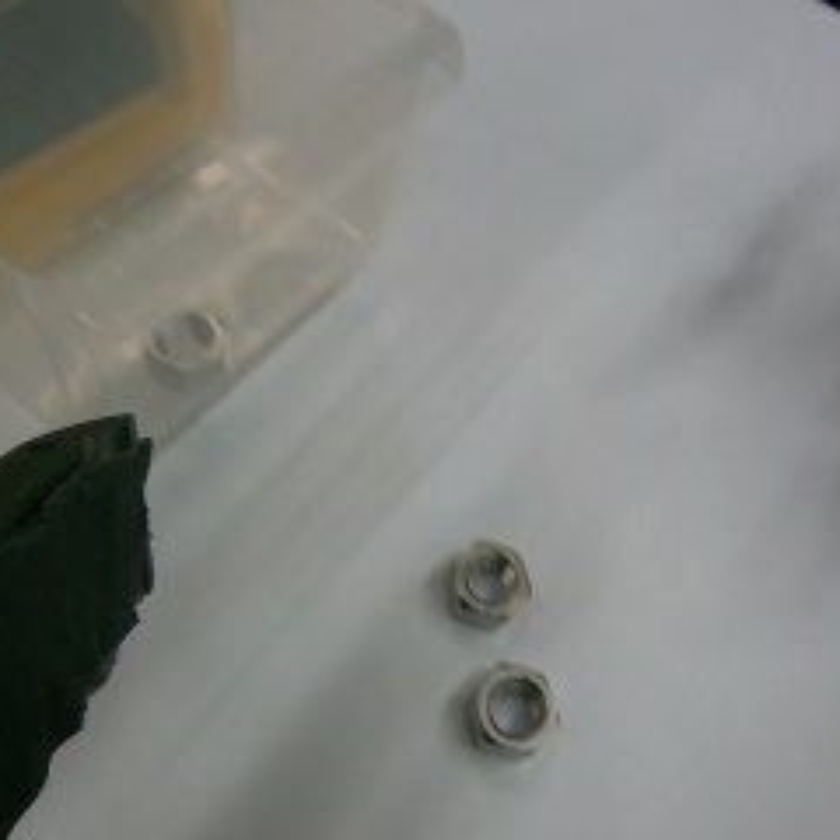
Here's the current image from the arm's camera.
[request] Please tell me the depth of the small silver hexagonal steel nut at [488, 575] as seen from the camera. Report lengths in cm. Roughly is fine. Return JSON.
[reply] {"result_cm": 21}
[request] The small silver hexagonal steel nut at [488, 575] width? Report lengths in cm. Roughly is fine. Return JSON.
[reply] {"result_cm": 2}
